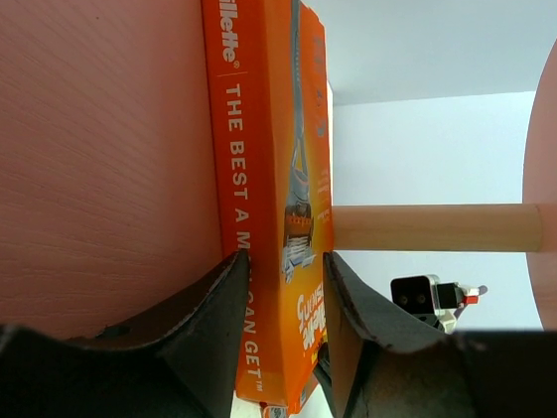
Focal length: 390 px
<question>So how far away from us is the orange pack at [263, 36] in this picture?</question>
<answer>0.137 meters</answer>
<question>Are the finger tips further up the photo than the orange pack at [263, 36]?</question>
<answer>no</answer>
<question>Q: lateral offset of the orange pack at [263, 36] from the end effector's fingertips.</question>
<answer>left by 0.009 meters</answer>
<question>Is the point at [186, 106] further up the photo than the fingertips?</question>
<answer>yes</answer>
